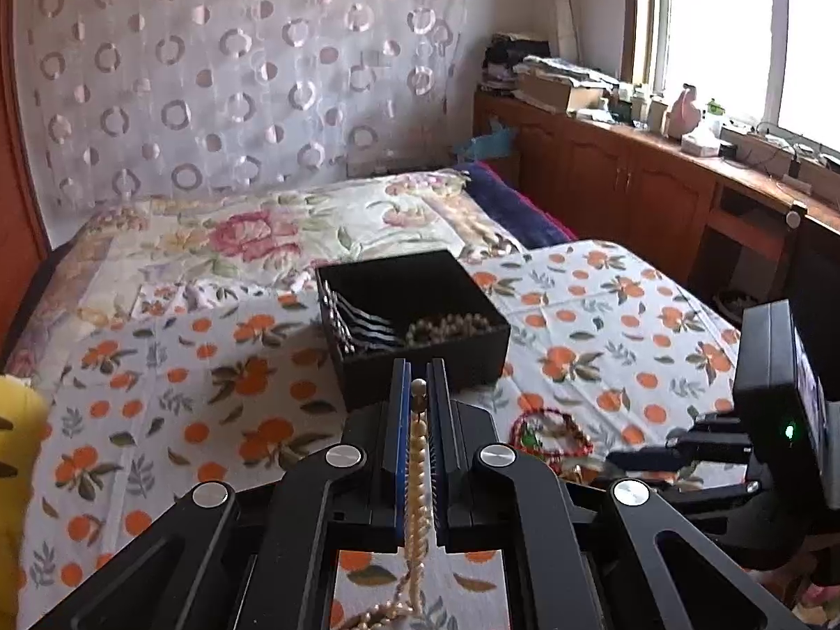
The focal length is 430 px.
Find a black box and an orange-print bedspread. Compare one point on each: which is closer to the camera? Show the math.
Black box: at (405, 289), depth ≈ 40.4 cm
Orange-print bedspread: at (161, 406), depth ≈ 29.0 cm
Compare the depths: 29.0 < 40.4
Closer: orange-print bedspread
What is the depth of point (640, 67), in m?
1.738
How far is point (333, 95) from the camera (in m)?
2.017
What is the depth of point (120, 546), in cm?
17.8
